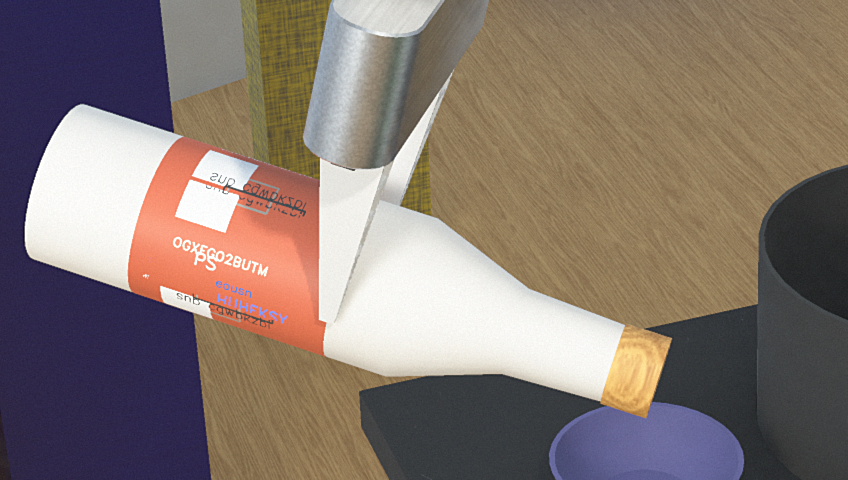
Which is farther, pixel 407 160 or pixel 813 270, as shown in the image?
pixel 813 270

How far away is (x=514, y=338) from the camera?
800 mm

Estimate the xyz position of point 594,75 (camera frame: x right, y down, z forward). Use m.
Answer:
(0.283, -0.273, 3.784)

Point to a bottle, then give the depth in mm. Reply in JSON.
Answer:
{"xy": [267, 266], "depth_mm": 798}

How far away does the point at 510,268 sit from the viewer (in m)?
3.27

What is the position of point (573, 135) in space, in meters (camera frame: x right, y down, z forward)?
(0.237, -0.166, 3.606)

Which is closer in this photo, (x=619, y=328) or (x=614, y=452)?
(x=619, y=328)

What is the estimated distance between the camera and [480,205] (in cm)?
342.6

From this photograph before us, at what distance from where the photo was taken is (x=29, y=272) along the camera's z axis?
220.6 cm

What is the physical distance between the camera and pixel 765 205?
339.3 centimetres

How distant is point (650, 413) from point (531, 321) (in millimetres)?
474

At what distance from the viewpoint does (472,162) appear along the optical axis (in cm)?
354.2

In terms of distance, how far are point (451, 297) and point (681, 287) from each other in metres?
2.44

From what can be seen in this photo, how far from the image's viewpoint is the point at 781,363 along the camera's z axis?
4.044 ft

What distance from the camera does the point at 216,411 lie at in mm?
2987

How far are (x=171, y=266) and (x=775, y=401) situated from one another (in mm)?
534

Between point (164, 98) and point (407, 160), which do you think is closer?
point (407, 160)

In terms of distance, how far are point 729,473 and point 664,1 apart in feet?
9.40
